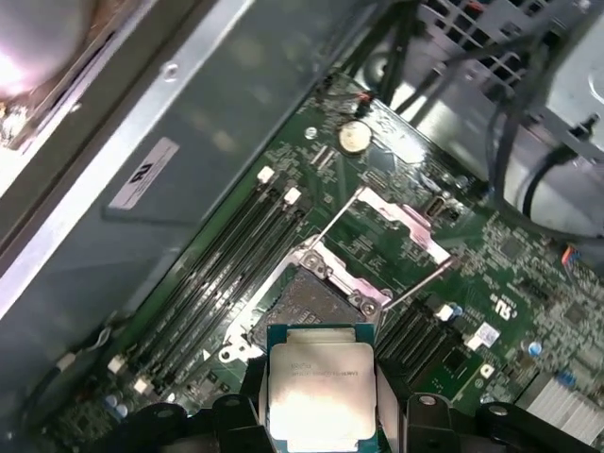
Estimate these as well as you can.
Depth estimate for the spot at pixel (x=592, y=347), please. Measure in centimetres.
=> 23.6 cm
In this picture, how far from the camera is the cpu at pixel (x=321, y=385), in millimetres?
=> 150 mm
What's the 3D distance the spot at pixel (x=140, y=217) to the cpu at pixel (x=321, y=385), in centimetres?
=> 10.1 cm
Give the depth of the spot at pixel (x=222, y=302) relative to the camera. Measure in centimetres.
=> 24.0 cm
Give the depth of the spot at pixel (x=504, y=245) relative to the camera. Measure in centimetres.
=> 23.7 cm
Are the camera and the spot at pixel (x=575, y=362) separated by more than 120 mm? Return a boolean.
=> true
